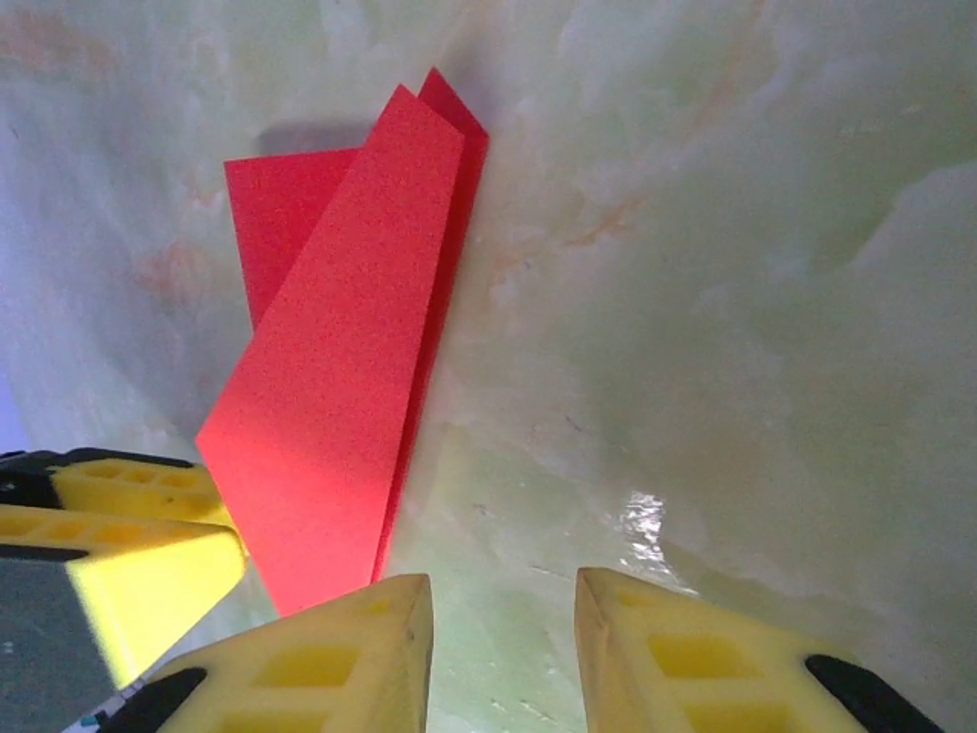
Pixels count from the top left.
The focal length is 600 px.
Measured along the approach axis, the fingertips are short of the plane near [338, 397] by 48 mm.
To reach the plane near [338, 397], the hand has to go left.
